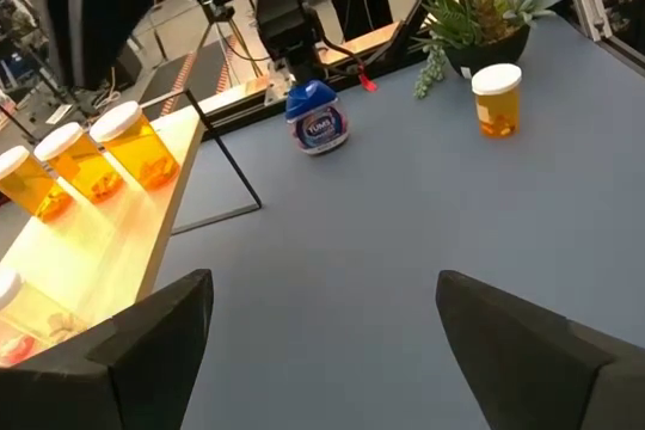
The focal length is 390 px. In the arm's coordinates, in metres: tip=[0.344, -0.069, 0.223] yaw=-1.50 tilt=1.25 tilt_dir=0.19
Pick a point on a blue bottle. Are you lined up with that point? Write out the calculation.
Blue bottle: pixel (315, 117)
Spot straight below the gripper: below the image
Gap right in the image: about -0.025 m
Gap up in the image: about 0.390 m
Image right, in the arm's axes = (cos(yaw), sin(yaw)) = (cos(-1.50), sin(-1.50)) = (0.071, -0.997)
Image up, in the arm's axes = (-sin(yaw), cos(yaw)) = (0.997, 0.071)
Move = gap right * image right + gap up * image up = -0.025 * (0.071, -0.997) + 0.390 * (0.997, 0.071) = (0.387, 0.053) m
Target = tip + move = (0.344, -0.069) + (0.387, 0.053) = (0.731, -0.016) m
Distance to move = sqrt(0.387^2 + 0.053^2) = 0.391 m
Lined up (within 0.02 m)? 0.391 >= 0.02, so no
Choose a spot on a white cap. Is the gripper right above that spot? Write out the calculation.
White cap: pixel (496, 79)
Spot straight below the gripper: below the image
Gap right in the image: about 0.167 m
Gap up in the image: about 0.318 m
Image right, in the arm's axes = (cos(yaw), sin(yaw)) = (cos(-1.50), sin(-1.50)) = (0.071, -0.997)
Image up, in the arm's axes = (-sin(yaw), cos(yaw)) = (0.997, 0.071)
Move = gap right * image right + gap up * image up = 0.167 * (0.071, -0.997) + 0.318 * (0.997, 0.071) = (0.329, -0.144) m
Target = tip + move = (0.344, -0.069) + (0.329, -0.144) = (0.673, -0.213) m
Distance to move = sqrt(0.329^2 + (-0.144)^2) = 0.359 m
Lined up (within 0.02 m)? 0.359 >= 0.02, so no
